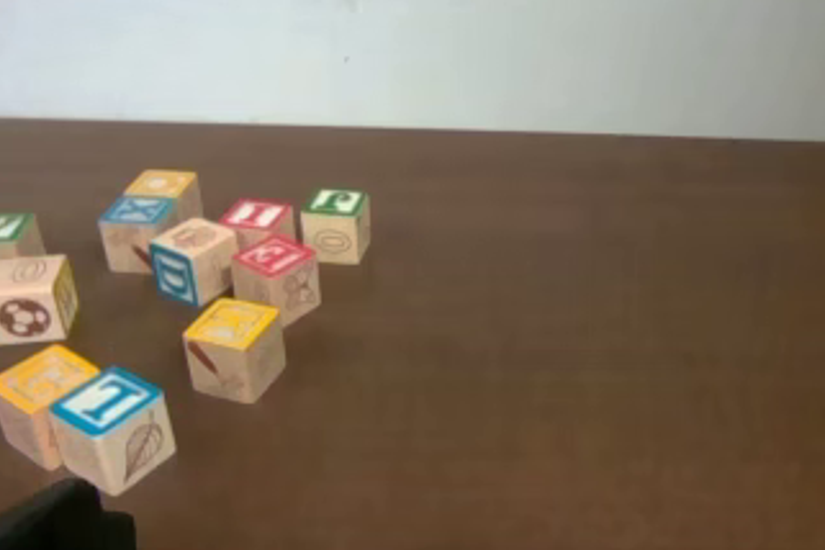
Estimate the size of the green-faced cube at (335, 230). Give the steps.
Physical size ≈ 3.9 cm
Endpoints: (335, 191), (335, 263)
Size in the image = 263 - 191 = 72 px
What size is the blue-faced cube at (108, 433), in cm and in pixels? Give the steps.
Physical size ≈ 4.3 cm
Endpoints: (66, 462), (164, 397)
Size in the image = √((164 - 66)² + (462 - 397)²) = 118 px
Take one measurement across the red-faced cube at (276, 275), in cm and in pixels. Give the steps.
Physical size ≈ 4.4 cm
Endpoints: (238, 254), (319, 299)
Size in the image = √((319 - 238)² + (299 - 254)²) = 93 px
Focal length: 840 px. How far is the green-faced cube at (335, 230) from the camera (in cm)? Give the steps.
Distance = focal length × physical size / size in the image = 840 × 3.9 / 72 = 45.5 cm
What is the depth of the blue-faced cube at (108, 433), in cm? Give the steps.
Distance = focal length × physical size / size in the image = 840 × 4.3 / 118 = 30.6 cm
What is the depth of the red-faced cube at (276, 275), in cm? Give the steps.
Distance = focal length × physical size / size in the image = 840 × 4.4 / 93 = 39.7 cm
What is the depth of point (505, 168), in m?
0.574
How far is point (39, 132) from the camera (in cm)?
58.9
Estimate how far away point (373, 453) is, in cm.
33.6
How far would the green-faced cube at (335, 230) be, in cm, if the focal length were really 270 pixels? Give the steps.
Distance = focal length × physical size / size in the image = 270 × 3.9 / 72 = 14.6 cm
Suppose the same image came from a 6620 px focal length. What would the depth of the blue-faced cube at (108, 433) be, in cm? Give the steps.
Distance = focal length × physical size / size in the image = 6620 × 4.3 / 118 = 241.2 cm
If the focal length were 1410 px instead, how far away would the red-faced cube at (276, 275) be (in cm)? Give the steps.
Distance = focal length × physical size / size in the image = 1410 × 4.4 / 93 = 66.7 cm
